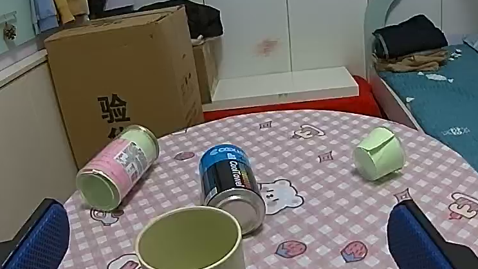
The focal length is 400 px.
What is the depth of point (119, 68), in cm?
126.1
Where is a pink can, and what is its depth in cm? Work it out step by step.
Location: (119, 166)
Edge pixels: (101, 150), (135, 183)
Apparent span = sqrt((135 - 101)^2 + (183 - 150)^2) = 47 px
Actual span: about 6.4 cm
Depth = focal length * actual span / apparent span = 400 * 6.4 / 47 = 54.5 cm
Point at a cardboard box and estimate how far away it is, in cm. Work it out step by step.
Location: (209, 49)
Edge pixels: (207, 38), (207, 103)
Apparent span = 103 - 38 = 65 px
Actual span: about 29.5 cm
Depth = focal length * actual span / apparent span = 400 * 29.5 / 65 = 181.5 cm
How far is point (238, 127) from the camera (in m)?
0.704
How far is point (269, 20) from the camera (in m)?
1.897
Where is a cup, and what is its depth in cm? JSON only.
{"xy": [191, 250], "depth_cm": 31.6}
